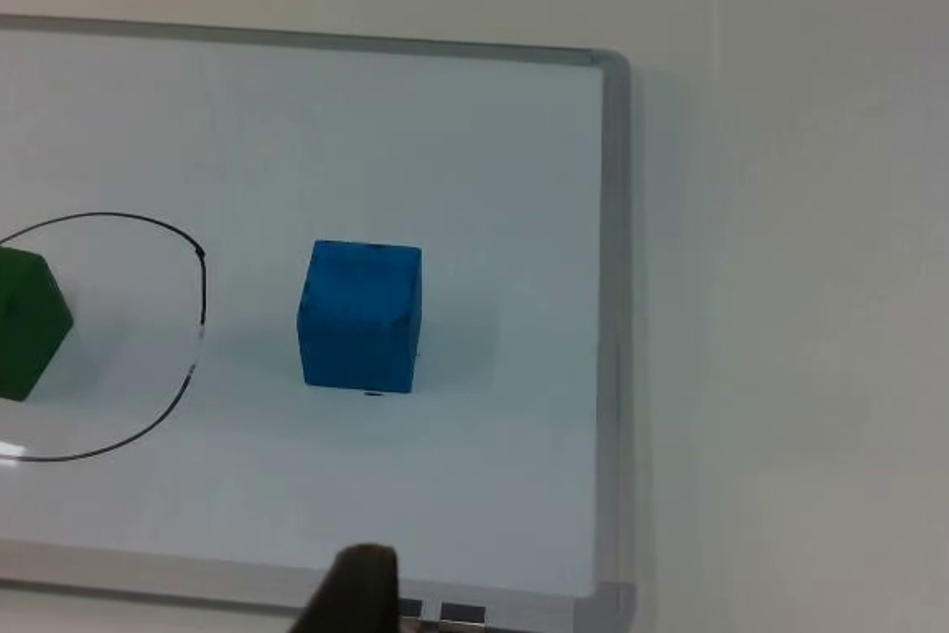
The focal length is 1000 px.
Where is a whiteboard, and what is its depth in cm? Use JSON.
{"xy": [200, 473], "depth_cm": 43.9}
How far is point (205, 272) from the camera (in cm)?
51.6
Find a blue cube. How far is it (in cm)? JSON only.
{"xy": [361, 300], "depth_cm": 43.2}
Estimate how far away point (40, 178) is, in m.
0.564
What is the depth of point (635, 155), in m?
0.583
